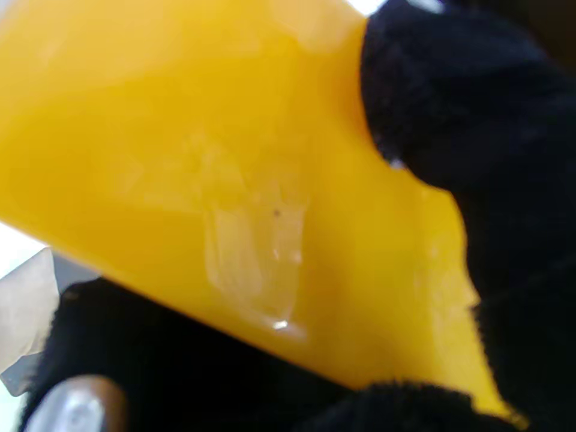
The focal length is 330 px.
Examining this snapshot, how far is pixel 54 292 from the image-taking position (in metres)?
0.48

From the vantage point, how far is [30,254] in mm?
462

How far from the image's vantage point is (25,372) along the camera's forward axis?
0.47 metres

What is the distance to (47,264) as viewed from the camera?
48.2cm

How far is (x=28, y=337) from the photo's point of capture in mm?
474

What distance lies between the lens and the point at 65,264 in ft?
1.59

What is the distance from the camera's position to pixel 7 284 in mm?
477
